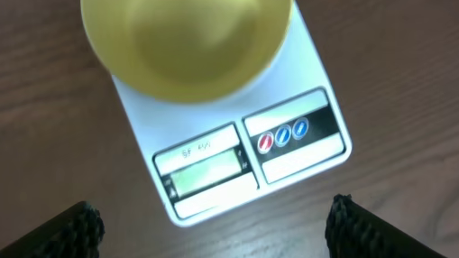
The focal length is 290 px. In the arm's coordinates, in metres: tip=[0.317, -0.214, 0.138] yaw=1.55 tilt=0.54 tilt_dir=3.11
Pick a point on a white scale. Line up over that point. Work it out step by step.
White scale: at (289, 164)
Where the gripper would land: (212, 173)
Offset right in the image: about 0.060 m
Offset up in the image: about 0.007 m
Image right, in the arm's axes = (cos(yaw), sin(yaw)) = (cos(1.55), sin(1.55)) = (0.021, 1.000)
Image up, in the arm's axes = (-sin(yaw), cos(yaw)) = (-1.000, 0.021)
Move = offset right * image right + offset up * image up = 0.060 * (0.021, 1.000) + 0.007 * (-1.000, 0.021) = (-0.006, 0.060) m
Goal = tip + move = (0.317, -0.214) + (-0.006, 0.060) = (0.311, -0.154) m
Length of the move = sqrt((-0.006)^2 + 0.060^2) = 0.060 m
Lined up before the move (within 0.02 m)? 0.060 >= 0.02, so no
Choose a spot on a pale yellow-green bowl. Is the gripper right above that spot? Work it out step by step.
Pale yellow-green bowl: at (187, 19)
Where the gripper would land: (212, 173)
Offset right in the image: about -0.019 m
Offset up in the image: about 0.112 m
Image right, in the arm's axes = (cos(yaw), sin(yaw)) = (cos(1.55), sin(1.55)) = (0.021, 1.000)
Image up, in the arm's axes = (-sin(yaw), cos(yaw)) = (-1.000, 0.021)
Move = offset right * image right + offset up * image up = -0.019 * (0.021, 1.000) + 0.112 * (-1.000, 0.021) = (-0.112, -0.017) m
Goal = tip + move = (0.317, -0.214) + (-0.112, -0.017) = (0.205, -0.231) m
Length of the move = sqrt((-0.112)^2 + (-0.017)^2) = 0.113 m
Lined up (within 0.02 m)? 0.113 >= 0.02, so no
